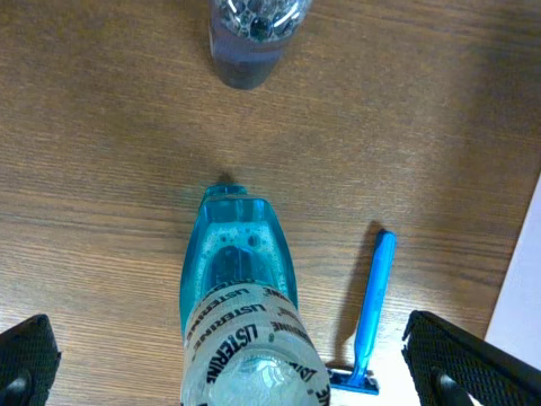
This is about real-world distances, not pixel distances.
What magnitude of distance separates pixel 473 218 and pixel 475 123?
6.6cm

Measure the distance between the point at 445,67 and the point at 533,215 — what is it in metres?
0.118

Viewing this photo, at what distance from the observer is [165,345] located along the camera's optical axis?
24.5cm

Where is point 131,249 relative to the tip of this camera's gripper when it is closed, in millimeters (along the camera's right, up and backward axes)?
(-83, 3, -141)

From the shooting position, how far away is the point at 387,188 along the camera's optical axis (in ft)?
0.852

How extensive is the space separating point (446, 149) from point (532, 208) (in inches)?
2.84

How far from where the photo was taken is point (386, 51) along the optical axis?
251mm

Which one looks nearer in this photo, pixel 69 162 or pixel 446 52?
pixel 69 162

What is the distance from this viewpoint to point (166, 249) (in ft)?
0.786

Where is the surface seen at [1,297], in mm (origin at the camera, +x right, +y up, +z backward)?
(-178, -62, -225)

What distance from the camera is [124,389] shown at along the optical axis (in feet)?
0.797

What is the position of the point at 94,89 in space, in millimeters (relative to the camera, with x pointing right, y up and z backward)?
(-113, 73, -224)

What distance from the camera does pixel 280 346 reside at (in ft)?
0.239

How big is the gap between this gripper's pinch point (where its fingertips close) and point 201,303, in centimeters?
1.1

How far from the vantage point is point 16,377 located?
73mm

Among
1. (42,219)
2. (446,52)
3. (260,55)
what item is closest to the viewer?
(260,55)

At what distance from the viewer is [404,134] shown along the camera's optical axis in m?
0.258

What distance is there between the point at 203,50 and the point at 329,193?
12.6cm

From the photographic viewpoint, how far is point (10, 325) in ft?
0.745

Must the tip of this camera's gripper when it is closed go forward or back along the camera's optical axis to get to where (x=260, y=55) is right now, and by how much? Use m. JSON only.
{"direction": "forward", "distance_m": 0.076}

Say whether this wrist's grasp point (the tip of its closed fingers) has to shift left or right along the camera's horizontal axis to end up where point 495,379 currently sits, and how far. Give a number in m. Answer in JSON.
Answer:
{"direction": "right", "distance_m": 0.050}

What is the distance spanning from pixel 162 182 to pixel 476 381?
0.202m

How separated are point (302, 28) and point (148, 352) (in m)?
0.241

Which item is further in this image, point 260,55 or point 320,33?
point 320,33

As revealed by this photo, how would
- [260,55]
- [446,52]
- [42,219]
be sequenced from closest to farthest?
1. [260,55]
2. [42,219]
3. [446,52]

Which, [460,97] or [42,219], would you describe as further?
[460,97]

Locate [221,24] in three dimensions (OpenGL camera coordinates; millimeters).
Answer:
(-21, 74, -150)
